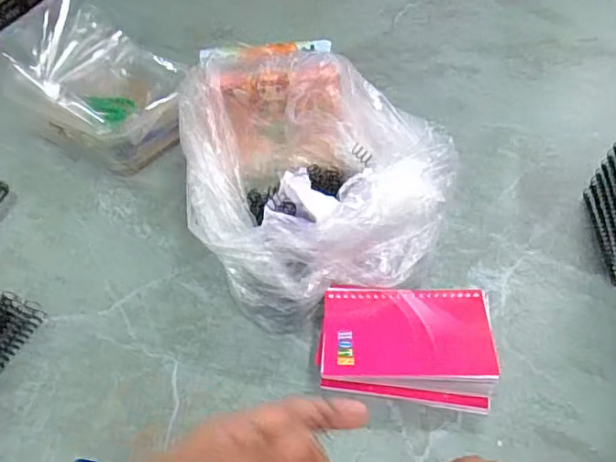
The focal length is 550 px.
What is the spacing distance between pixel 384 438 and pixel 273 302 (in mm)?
141

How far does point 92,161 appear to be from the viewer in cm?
68.4

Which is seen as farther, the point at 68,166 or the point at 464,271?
the point at 68,166

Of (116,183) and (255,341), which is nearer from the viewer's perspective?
(255,341)

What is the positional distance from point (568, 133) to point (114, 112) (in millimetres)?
534

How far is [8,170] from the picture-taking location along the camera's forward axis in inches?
27.72

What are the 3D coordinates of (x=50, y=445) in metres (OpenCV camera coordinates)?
(-0.200, 0.168, 0.432)

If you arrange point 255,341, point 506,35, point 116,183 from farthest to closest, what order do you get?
point 506,35 → point 116,183 → point 255,341

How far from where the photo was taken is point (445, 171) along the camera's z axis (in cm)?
50.5

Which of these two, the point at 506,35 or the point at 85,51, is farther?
the point at 506,35

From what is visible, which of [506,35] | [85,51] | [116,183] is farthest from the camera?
[506,35]

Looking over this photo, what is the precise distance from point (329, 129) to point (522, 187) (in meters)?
0.222

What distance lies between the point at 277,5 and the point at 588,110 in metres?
0.561

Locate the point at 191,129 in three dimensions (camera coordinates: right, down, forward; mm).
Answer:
(-118, -102, 558)

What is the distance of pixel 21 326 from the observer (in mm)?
508

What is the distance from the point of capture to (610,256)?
51.5 cm

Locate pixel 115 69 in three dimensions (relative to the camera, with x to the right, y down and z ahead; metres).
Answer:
(-0.263, -0.221, 0.759)

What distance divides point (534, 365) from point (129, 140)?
0.484 meters

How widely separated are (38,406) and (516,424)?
382 mm

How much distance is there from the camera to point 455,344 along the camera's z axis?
1.420 feet

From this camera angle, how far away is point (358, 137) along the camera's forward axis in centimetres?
57.8

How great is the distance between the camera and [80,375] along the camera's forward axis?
473 mm

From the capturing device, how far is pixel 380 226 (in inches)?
17.75
